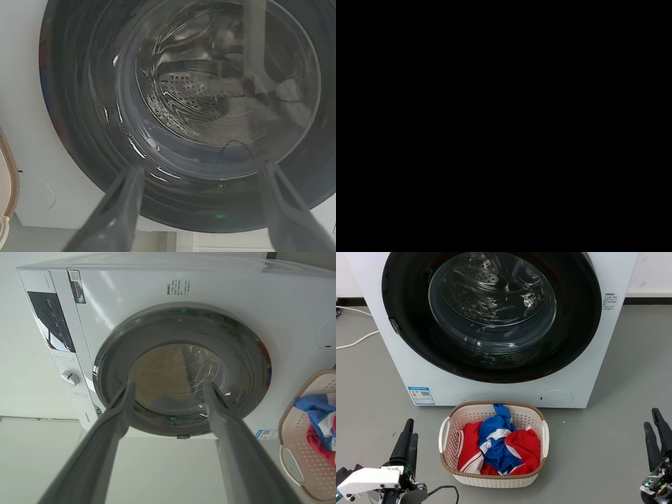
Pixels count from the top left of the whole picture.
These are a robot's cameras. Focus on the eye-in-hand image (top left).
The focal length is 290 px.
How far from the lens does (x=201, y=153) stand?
54.3 cm

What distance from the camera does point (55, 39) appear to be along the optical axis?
0.43 m

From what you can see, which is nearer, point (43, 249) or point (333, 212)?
point (333, 212)

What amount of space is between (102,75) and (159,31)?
107 mm

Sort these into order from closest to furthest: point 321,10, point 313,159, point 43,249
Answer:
point 321,10, point 313,159, point 43,249

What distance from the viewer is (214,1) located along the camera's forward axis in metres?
0.42

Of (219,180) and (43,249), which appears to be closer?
(219,180)

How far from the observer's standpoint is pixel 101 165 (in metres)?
0.50

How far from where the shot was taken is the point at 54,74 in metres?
0.45

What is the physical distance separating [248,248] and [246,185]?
1717 mm

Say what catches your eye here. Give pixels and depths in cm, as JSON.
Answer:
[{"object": "door", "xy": [219, 82], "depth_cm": 48.9}]

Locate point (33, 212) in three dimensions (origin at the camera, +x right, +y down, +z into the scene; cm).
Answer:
(-29.1, 19.0, 67.1)

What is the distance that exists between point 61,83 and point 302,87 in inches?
14.10

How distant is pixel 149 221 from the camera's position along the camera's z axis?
605 millimetres

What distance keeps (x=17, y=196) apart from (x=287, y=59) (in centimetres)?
48.7

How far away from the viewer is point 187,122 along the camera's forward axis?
536 millimetres

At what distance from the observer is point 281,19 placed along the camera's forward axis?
0.40 metres

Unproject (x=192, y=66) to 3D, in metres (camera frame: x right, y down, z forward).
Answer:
(0.041, -0.095, 0.488)
